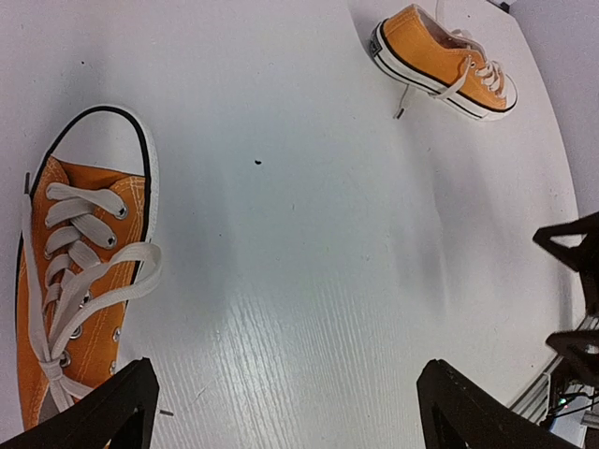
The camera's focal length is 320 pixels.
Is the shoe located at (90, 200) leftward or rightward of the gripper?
Left
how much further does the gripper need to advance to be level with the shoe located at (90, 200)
7.2cm
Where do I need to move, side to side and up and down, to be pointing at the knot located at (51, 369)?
Left 10.6cm / down 1.6cm
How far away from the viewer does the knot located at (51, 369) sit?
10.1cm
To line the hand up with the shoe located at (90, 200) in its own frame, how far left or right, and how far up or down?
Left 10.6cm / up 3.3cm
